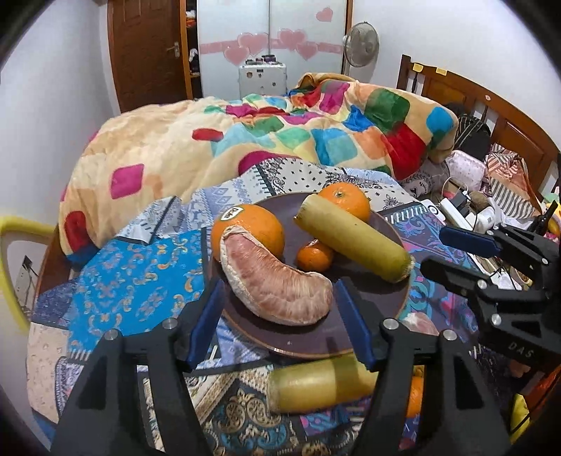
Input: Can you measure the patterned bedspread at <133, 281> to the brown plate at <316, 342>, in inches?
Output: 7.8
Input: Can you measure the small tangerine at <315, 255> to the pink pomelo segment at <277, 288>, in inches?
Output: 2.0
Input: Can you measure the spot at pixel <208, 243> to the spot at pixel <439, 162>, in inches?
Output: 30.8
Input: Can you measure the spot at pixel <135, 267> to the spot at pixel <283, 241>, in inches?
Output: 6.8
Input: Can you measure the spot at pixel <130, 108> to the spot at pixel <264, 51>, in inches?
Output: 63.5
